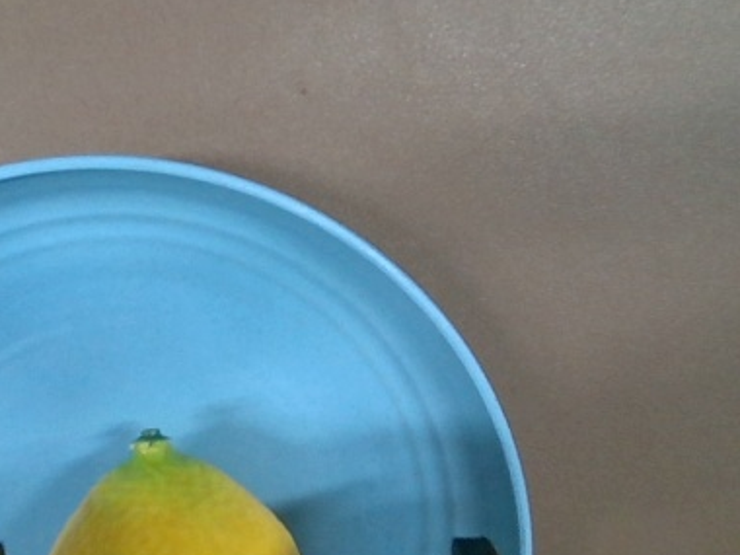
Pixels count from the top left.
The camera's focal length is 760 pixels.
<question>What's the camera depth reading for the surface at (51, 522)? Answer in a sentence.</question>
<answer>The surface at (51, 522) is at a depth of 0.186 m.</answer>
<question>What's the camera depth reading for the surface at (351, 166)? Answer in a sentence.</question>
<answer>The surface at (351, 166) is at a depth of 0.193 m.</answer>
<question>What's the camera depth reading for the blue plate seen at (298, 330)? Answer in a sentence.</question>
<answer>The blue plate seen at (298, 330) is at a depth of 0.184 m.</answer>
